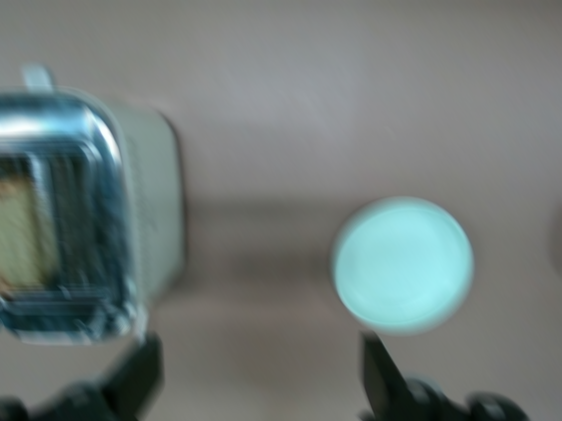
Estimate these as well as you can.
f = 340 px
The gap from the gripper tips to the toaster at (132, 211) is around 22.9cm.
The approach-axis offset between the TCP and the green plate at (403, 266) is 34.8cm.
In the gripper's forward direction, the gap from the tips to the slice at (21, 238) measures 15.0cm.
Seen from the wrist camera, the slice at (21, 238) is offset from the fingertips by 23.2cm left.
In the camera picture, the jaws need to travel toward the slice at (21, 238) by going up.
